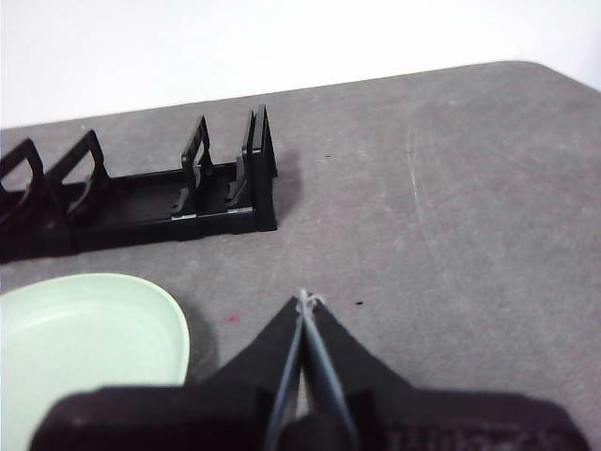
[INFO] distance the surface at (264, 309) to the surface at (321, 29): 53.6 centimetres.
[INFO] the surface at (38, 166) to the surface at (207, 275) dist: 26.0 centimetres.
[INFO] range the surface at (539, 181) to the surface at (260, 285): 27.4 centimetres.
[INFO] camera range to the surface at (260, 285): 32.2 centimetres.
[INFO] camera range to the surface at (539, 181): 39.4 centimetres.
